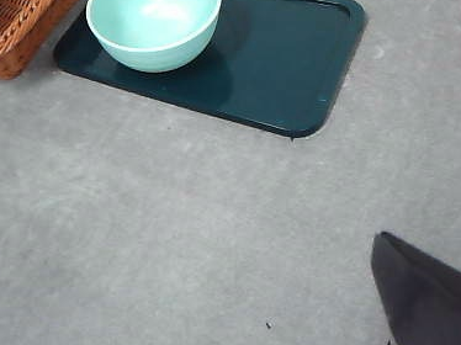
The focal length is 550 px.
Prompt: Considering only straight-line distance, is the teal bowl seen at (154, 11) more than 100 centimeters from the gripper's fingertips? Return JSON.
Response: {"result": false}

Prompt: Which way — right or left — should the gripper move to back off from the dark tray seen at (281, 59)? Return JSON.
Response: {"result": "left"}

